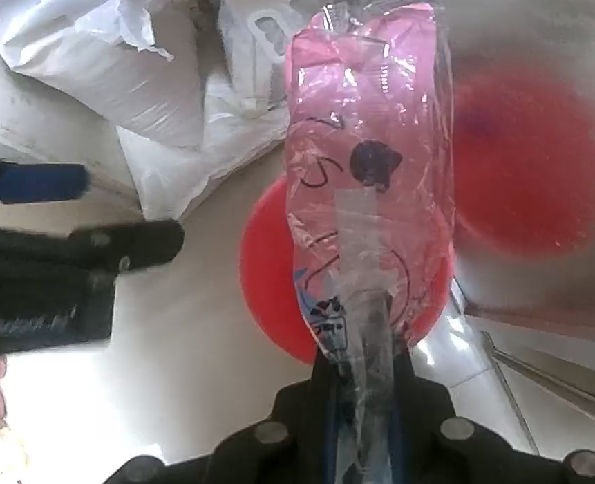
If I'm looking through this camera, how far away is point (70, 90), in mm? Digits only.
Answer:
407
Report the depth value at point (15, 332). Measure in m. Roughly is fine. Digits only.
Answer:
0.10
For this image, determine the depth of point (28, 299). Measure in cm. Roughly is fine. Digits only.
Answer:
10
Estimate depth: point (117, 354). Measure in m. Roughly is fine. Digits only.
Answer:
0.76
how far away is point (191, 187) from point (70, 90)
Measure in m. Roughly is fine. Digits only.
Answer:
0.24
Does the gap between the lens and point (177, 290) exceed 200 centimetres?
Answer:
nope
